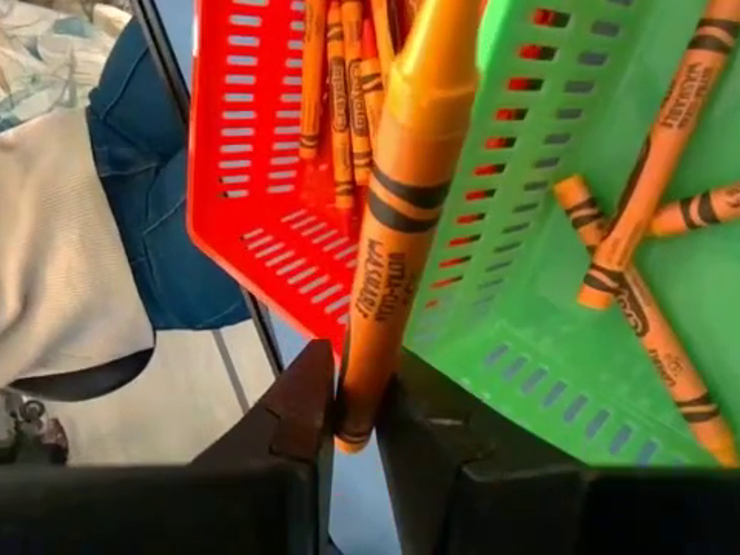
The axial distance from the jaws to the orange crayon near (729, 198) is 2 centimeters.
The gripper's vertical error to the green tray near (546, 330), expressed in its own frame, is 2 centimeters down.
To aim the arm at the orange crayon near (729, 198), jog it 9 centimeters to the right and 3 centimeters up.
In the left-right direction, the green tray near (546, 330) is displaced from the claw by 7 centimeters to the right.
